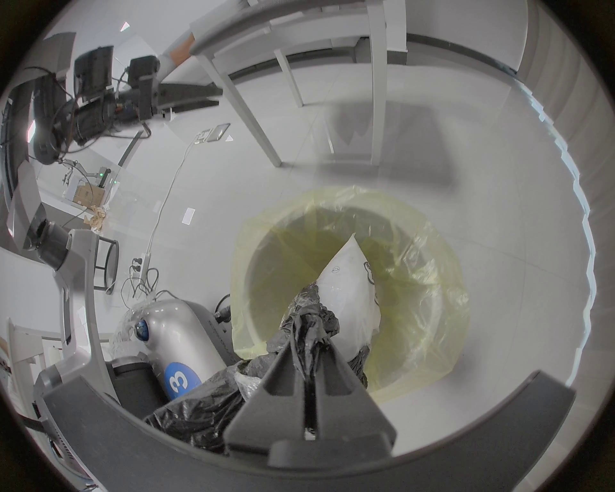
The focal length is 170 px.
Is the camera closer to point (418, 224) than to point (416, 110)? True or false?
true

Point (198, 370) closer than 9 centimeters to the lens? True or false?
false

what is distance of point (433, 337) to the camera
Use centimeters. Digits only.
13.1

Point (264, 200) is how far from the camera? Use centimeters. Digits only.
53.4

how far apart point (264, 200) and point (418, 224)
Use centimeters. Digits only.
47.6

Which has more distance from the camera: point (170, 167) or point (320, 180)?
point (170, 167)

What's the 3D distance point (416, 110) to point (320, 180)? Use centimeters. Digits only.
51.3

